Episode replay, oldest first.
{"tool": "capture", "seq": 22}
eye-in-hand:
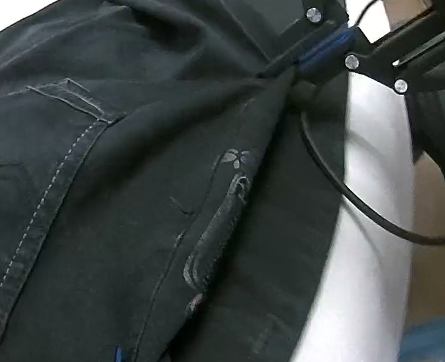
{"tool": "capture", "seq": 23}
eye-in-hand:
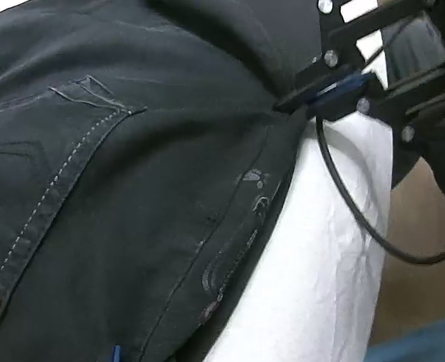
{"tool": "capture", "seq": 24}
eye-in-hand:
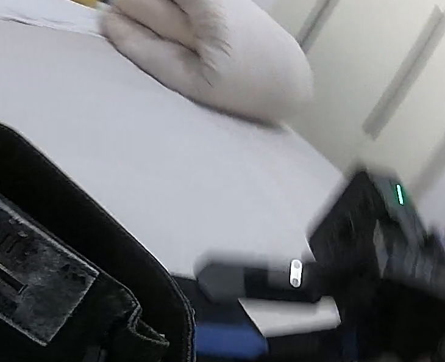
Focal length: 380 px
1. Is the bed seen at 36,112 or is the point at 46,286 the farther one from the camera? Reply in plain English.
Of the bed seen at 36,112 and the point at 46,286, the more distant from the viewpoint is the bed seen at 36,112.
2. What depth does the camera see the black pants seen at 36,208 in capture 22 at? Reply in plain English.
From where the picture was taken, the black pants seen at 36,208 in capture 22 is about 0.158 m away.
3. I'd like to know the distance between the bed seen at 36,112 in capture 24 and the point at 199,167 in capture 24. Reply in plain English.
Taking depth into account, the bed seen at 36,112 in capture 24 and the point at 199,167 in capture 24 are 0.392 m apart.
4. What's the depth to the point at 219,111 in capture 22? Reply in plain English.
The point at 219,111 in capture 22 sits 0.207 m from the camera.
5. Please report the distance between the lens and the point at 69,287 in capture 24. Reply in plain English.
From the look of it, the point at 69,287 in capture 24 is 0.109 m from the camera.
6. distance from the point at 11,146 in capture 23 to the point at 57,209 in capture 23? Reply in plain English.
The distance from the point at 11,146 in capture 23 to the point at 57,209 in capture 23 is 0.044 m.
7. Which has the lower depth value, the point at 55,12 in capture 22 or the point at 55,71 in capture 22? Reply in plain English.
Of the point at 55,12 in capture 22 and the point at 55,71 in capture 22, the shallower in depth is the point at 55,71 in capture 22.
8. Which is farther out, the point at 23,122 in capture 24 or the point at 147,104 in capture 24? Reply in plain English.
Looking at the point at 23,122 in capture 24 and the point at 147,104 in capture 24, the one further back is the point at 147,104 in capture 24.
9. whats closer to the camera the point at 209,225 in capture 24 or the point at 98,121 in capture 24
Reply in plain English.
Comparing the point at 209,225 in capture 24 and the point at 98,121 in capture 24, the smaller distance from the camera belongs to the point at 209,225 in capture 24.
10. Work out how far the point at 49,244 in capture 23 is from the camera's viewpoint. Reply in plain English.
The point at 49,244 in capture 23 sits 0.135 m from the camera.
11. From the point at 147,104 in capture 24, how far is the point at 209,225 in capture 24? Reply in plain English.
Going straight from the point at 147,104 in capture 24 to the point at 209,225 in capture 24 covers 0.557 m.
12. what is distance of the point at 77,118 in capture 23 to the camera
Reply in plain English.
From where the picture was taken, the point at 77,118 in capture 23 is about 0.174 m away.
